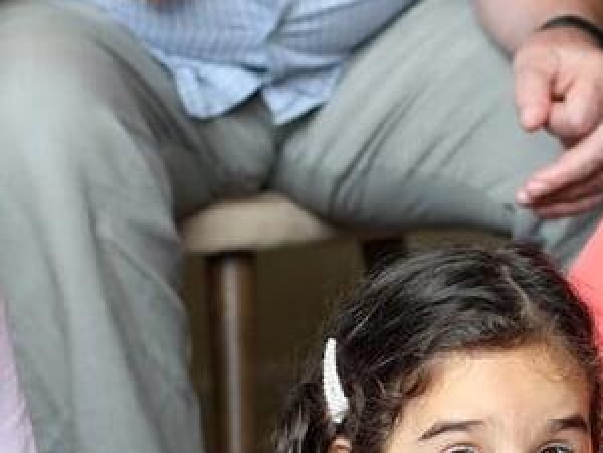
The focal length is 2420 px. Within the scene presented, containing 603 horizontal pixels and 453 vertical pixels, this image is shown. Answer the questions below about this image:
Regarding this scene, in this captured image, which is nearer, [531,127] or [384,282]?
[384,282]

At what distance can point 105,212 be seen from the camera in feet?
7.41

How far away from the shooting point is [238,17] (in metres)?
2.43

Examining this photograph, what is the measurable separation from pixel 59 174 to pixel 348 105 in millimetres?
351

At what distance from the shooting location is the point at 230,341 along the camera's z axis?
254 cm

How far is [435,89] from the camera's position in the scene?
7.99 feet

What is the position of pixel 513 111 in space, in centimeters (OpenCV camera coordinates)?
(21, -11, 241)

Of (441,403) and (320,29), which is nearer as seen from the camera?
(441,403)

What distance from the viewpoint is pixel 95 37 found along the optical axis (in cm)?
235

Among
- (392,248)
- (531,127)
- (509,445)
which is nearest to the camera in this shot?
(509,445)

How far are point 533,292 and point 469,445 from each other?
12 cm

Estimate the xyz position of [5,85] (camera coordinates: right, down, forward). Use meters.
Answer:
(-0.28, -0.13, 2.27)

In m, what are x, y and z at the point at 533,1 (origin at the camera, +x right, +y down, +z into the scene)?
(0.23, -0.22, 2.37)

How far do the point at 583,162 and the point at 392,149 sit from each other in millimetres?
298

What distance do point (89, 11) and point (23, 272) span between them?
30 centimetres

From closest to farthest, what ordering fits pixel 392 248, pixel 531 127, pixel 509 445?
pixel 509 445, pixel 531 127, pixel 392 248

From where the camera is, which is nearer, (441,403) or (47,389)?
(441,403)

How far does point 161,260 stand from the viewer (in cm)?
230

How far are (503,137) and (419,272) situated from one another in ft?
2.70

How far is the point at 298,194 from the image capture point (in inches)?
97.9

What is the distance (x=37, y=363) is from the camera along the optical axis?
2245mm

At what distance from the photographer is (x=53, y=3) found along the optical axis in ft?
7.84

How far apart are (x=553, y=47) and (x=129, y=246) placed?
17.3 inches
